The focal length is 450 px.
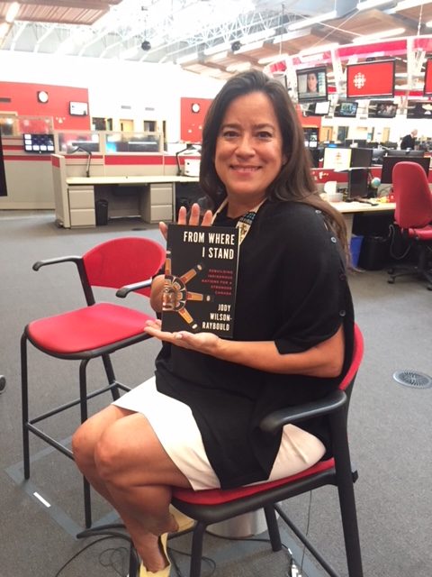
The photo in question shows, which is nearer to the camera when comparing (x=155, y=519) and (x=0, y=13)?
(x=155, y=519)

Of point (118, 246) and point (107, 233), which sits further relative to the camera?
point (107, 233)

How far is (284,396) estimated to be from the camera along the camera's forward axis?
983 millimetres

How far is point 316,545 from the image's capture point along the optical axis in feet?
4.82

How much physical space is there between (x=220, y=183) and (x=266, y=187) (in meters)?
0.21

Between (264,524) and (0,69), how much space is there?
46.1 ft

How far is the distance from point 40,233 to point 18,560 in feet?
16.6

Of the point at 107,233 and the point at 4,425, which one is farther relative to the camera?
the point at 107,233

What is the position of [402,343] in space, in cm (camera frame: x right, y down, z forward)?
(124, 37, 297)

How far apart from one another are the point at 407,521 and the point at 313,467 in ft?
2.64

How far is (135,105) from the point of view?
13.9m

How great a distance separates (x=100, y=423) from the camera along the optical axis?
1.11m

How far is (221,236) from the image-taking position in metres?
0.95

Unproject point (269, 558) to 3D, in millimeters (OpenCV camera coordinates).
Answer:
(171, 859, 1421)

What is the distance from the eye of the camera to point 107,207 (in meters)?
6.70

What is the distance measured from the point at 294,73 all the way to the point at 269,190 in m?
7.66

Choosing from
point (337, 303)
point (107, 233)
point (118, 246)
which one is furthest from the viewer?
point (107, 233)

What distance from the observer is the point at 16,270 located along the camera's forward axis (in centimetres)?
436

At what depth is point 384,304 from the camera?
146 inches

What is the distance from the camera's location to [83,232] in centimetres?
607

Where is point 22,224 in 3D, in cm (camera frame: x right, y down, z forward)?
(-279, -91, 642)

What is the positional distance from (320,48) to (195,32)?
3.86 m

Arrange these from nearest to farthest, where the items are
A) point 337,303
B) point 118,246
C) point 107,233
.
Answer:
point 337,303 → point 118,246 → point 107,233
